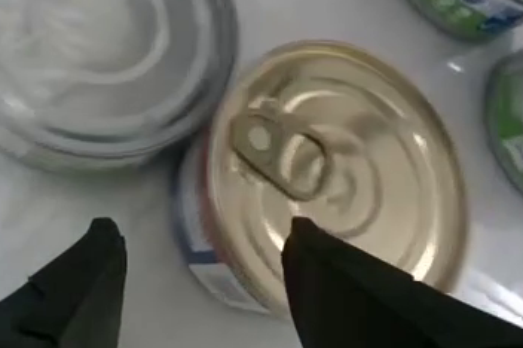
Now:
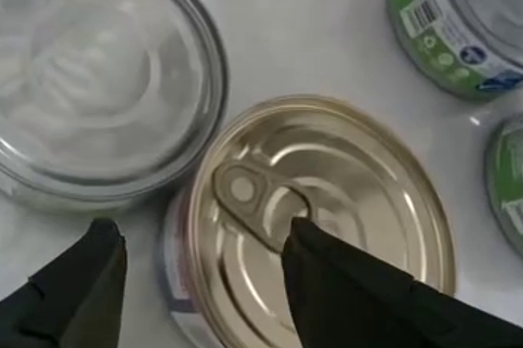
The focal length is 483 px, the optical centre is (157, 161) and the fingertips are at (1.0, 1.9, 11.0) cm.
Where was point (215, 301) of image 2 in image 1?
[238, 248]
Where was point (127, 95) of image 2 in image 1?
[135, 47]
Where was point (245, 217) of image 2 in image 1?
[264, 167]
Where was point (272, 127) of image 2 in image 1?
[286, 74]
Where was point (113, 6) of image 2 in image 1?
out of view
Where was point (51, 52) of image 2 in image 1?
[53, 5]
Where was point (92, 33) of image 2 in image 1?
out of view
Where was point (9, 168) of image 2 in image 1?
[21, 129]
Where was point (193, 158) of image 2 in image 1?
[208, 109]
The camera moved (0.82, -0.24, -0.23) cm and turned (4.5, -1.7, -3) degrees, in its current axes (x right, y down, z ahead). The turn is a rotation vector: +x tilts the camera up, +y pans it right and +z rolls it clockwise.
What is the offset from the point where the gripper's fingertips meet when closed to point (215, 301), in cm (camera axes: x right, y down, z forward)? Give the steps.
Same point in image 1: (238, 248)
Lens distortion: small
Corrected for the turn = (238, 248) rotated by (-4.5, 1.7, 3) degrees = (249, 293)
Parallax in x = 249 − 215 = 34 px
Pixels from centre = 249 − 157 = 92 px
Depth = (focal length × move right − pixels from centre × move ahead) ÷ parallax = (483 × 0.82 − 92 × (-0.23)) ÷ 34 = (396.06 − (-21.16)) ÷ 34 = 417.22 ÷ 34 = 12.3 cm
Right of the camera = (x − centre x) × depth ÷ focal length = (215 − 157) × 12.3 ÷ 483 = 1.5 cm
Down from the camera = (y − centre y) × depth ÷ focal length = (301 − 161) × 12.3 ÷ 483 = 3.6 cm
From the fingertips = (right, down, depth) − fingertips = (1.5, 3.6, 12.3) − (1.0, 1.9, 11.0) = (0.5, 1.7, 1.3) cm
If I closed now, would that point be between the fingertips? no
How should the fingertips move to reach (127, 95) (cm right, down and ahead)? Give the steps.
Same point in image 1: (135, 47)
Lens distortion: small
Corrected for the turn = (135, 47) rotated by (-4.5, 1.7, 3) degrees = (154, 86)
Parallax in x = 154 − 127 = 27 px
Pixels from centre = 154 − 157 = -3 px
Depth = (focal length × move right − pixels from centre × move ahead) ÷ parallax = (483 × 0.82 − (-3) × (-0.23)) ÷ 27 = (396.06 − 0.69) ÷ 27 = 395.37 ÷ 27 = 14.6 cm
Right of the camera = (x − centre x) × depth ÷ focal length = (127 − 157) × 14.6 ÷ 483 = -0.9 cm
Down from the camera = (y − centre y) × depth ÷ focal length = (95 − 161) × 14.6 ÷ 483 = -2.0 cm
From the fingertips = (right, down, depth) − fingertips = (-0.9, -2.0, 14.6) − (1.0, 1.9, 11.0) = (-1.9, -3.9, 3.6) cm
If I closed now, would that point be between the fingertips? no
